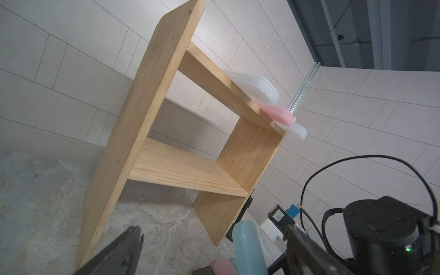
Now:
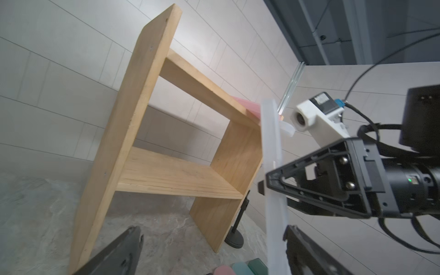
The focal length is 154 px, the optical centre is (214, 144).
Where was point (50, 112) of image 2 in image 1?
[65, 96]
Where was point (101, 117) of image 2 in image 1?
[114, 104]
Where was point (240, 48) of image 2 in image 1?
[255, 44]
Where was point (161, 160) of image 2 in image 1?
[170, 152]
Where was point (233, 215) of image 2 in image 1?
[236, 212]
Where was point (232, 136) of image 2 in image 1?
[241, 134]
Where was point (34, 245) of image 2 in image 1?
[47, 223]
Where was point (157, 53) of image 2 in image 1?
[178, 46]
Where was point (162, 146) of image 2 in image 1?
[170, 137]
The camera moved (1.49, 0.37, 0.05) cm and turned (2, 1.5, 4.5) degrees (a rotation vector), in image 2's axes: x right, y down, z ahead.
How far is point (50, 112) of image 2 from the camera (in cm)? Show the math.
In image 1: (65, 96)
Lens distortion: small
Corrected for the turn = (65, 96) rotated by (-2, -1.5, -4.5) degrees = (55, 113)
Disparity in x = 55 - 50 = 5 px, too small to triangulate
Estimated depth ~ 44.4 cm
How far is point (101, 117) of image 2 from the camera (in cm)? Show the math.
In image 1: (114, 104)
Lens distortion: small
Corrected for the turn = (114, 104) rotated by (-2, -1.5, -4.5) degrees = (106, 117)
Disparity in x = 106 - 101 = 5 px, too small to triangulate
Estimated depth ~ 51.6 cm
